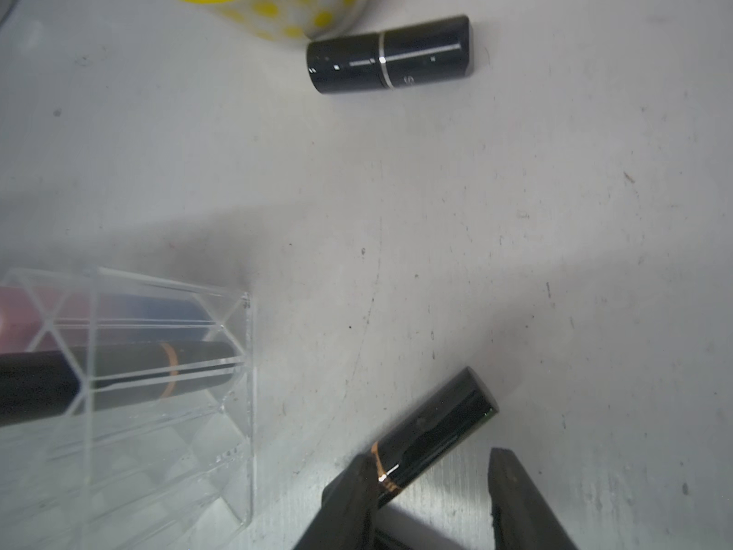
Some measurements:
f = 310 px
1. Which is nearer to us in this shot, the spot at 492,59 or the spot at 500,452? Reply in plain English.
Between the spot at 492,59 and the spot at 500,452, the one more in the foreground is the spot at 500,452.
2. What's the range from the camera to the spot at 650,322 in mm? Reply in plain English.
The camera depth at the spot at 650,322 is 98 millimeters.
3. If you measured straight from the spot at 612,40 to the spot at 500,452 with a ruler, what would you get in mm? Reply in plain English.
The segment joining the spot at 612,40 and the spot at 500,452 has a length of 157 millimeters.
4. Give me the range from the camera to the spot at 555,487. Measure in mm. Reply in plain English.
The estimated depth of the spot at 555,487 from the camera is 102 millimeters.
